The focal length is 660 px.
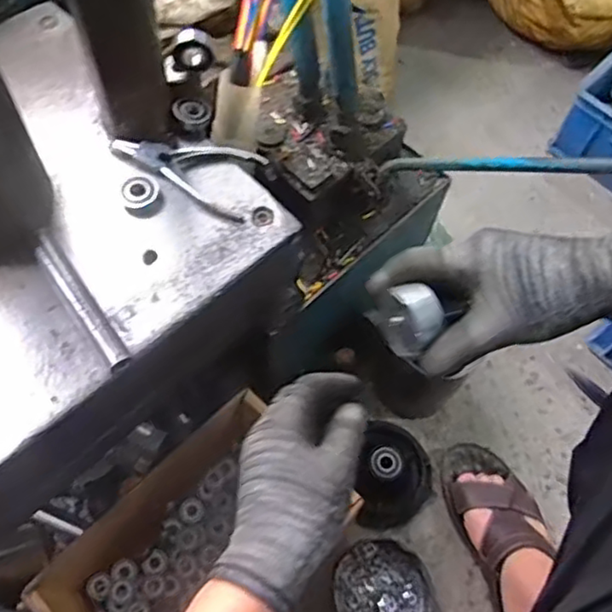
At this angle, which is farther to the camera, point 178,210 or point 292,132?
point 292,132

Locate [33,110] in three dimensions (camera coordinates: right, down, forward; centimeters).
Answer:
(-25.8, -18.5, 62.1)

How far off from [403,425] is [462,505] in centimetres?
14.3

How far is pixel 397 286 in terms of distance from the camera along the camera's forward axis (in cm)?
45.5

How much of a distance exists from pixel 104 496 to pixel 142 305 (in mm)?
417

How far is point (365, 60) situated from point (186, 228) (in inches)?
27.79

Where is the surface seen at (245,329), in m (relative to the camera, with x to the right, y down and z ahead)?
(-0.061, 0.023, 0.653)

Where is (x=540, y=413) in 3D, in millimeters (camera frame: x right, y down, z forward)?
(358, 164, 999)

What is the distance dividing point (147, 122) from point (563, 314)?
0.39 metres

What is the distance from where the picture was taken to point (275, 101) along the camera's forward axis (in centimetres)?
75.5

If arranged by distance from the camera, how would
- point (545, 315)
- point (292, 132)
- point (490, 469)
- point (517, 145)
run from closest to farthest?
1. point (545, 315)
2. point (292, 132)
3. point (490, 469)
4. point (517, 145)

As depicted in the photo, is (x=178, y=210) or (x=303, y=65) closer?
(x=178, y=210)

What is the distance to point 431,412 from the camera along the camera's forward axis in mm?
986

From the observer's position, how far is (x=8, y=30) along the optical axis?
67.3cm

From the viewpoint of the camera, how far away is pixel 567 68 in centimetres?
132.9

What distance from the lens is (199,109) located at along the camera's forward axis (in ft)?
2.02

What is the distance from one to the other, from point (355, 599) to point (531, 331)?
568mm

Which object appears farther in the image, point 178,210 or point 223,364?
point 223,364

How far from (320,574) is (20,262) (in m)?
0.55

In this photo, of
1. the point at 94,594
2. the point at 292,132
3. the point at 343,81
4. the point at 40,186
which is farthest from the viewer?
the point at 94,594

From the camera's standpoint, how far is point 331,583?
0.85 meters

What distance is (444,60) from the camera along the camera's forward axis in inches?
53.58

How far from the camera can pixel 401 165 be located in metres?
0.68
